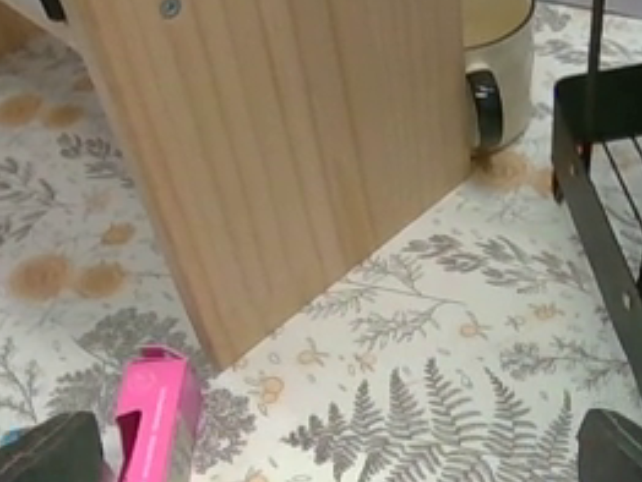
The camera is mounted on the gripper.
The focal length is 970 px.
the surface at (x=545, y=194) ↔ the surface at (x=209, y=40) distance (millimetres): 252
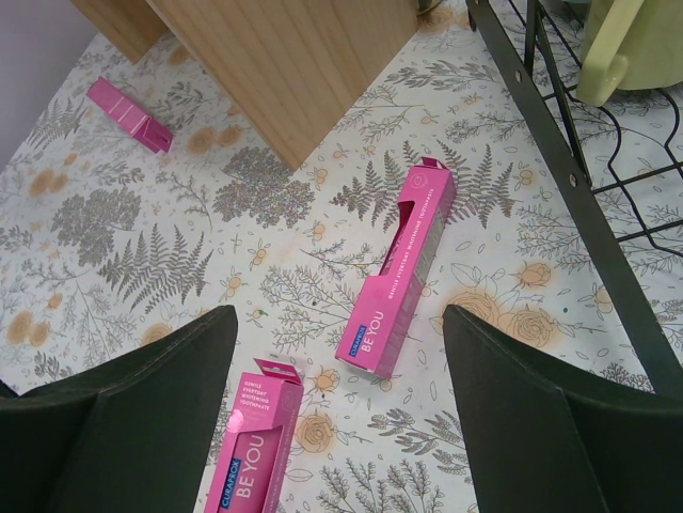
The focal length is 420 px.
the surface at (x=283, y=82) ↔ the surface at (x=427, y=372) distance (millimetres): 260
